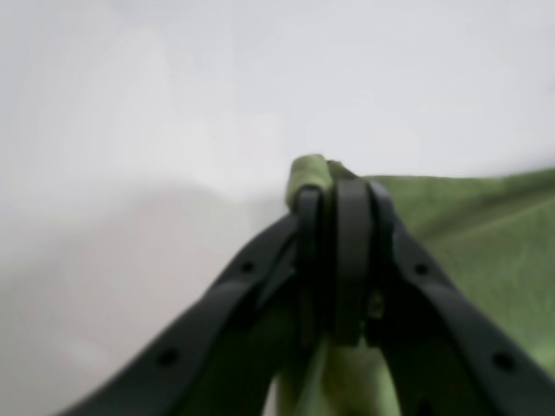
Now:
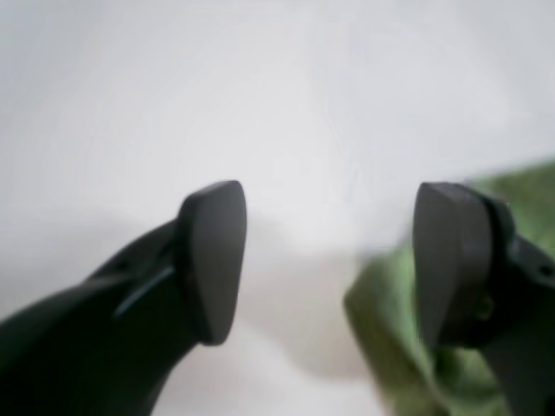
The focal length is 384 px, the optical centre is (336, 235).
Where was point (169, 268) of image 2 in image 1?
on the gripper
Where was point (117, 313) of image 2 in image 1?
on the gripper
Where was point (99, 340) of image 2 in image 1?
on the gripper
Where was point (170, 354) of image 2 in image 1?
on the gripper
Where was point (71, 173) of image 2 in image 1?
out of view
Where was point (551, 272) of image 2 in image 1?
on the gripper
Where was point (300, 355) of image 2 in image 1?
out of view
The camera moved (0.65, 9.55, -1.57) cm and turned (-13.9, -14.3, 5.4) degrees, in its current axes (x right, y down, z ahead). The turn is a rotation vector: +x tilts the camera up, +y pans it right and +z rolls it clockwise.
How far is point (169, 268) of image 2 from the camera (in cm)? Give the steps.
Match in image 1: it moves with the camera, so can't triangulate
Depth: about 8.0 cm
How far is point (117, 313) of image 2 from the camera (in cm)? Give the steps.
Match in image 1: it moves with the camera, so can't triangulate
Depth: about 6.8 cm
